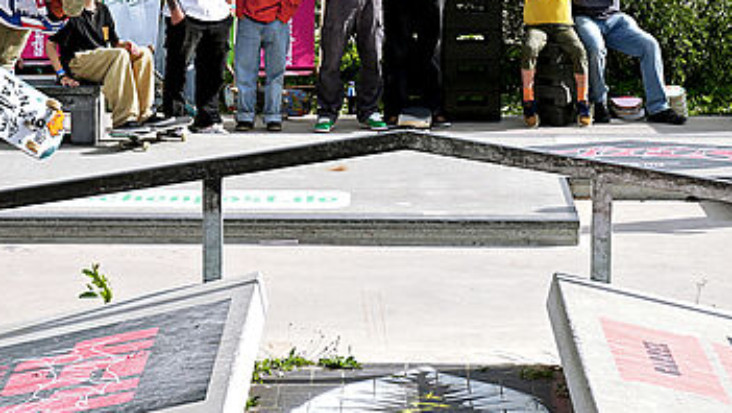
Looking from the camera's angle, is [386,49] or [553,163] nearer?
[553,163]

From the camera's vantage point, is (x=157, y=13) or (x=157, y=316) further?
(x=157, y=13)

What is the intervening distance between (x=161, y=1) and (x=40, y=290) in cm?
637

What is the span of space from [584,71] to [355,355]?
7.17m

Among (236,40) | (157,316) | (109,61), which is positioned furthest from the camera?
(236,40)

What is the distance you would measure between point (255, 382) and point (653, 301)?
1696mm

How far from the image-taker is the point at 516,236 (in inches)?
425

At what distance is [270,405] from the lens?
749cm

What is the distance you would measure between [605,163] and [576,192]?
5074 mm

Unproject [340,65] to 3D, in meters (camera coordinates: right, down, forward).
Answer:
(-0.20, -1.15, 15.35)

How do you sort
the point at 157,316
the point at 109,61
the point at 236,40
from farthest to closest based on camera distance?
the point at 236,40 > the point at 109,61 > the point at 157,316

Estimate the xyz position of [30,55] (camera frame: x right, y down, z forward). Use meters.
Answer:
(-2.93, -1.32, 16.46)

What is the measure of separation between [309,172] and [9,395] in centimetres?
600

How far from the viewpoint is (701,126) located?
1526 centimetres

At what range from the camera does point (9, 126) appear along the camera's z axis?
8164 mm

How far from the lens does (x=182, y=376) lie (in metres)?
6.52

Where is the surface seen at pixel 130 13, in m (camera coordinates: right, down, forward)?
(-1.98, -1.62, 15.83)

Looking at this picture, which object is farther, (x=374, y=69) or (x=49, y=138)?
(x=374, y=69)

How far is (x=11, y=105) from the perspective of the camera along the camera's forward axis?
26.7 feet

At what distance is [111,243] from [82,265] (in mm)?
570

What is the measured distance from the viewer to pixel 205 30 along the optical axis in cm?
1438

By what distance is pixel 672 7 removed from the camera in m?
16.6

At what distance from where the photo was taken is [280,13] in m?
14.8
